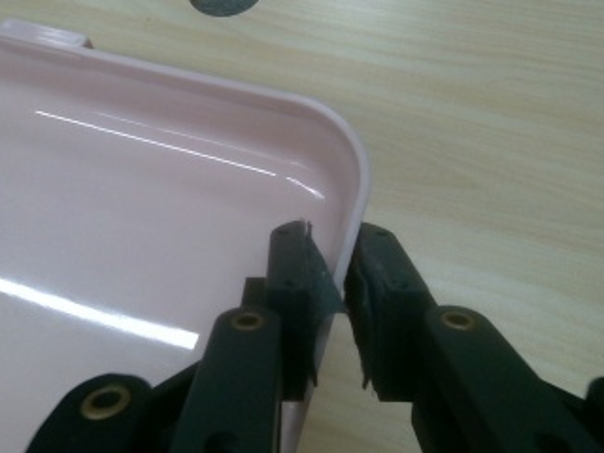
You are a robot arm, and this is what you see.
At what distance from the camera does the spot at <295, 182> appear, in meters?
0.166
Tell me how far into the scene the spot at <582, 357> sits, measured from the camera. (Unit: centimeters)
18.5
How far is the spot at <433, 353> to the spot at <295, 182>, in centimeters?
10.9
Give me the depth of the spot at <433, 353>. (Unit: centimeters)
6.6
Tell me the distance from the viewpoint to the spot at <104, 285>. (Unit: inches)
6.2
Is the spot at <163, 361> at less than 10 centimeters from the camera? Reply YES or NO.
NO
